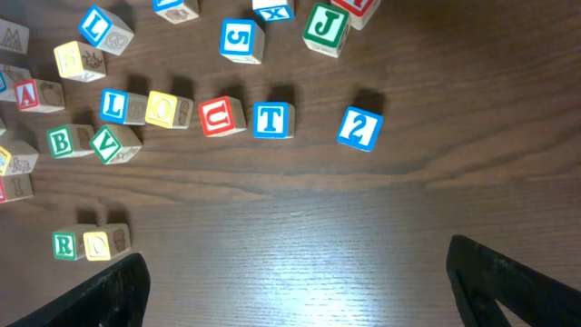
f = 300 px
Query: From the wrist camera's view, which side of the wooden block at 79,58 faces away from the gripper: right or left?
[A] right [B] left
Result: [B]
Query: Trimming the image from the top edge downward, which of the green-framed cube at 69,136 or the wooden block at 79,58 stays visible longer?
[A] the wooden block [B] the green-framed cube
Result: [B]
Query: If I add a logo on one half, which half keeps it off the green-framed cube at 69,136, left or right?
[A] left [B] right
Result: [B]
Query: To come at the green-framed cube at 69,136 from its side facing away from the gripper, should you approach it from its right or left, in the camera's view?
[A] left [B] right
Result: [A]
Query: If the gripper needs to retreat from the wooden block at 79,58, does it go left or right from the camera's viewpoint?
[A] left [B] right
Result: [B]
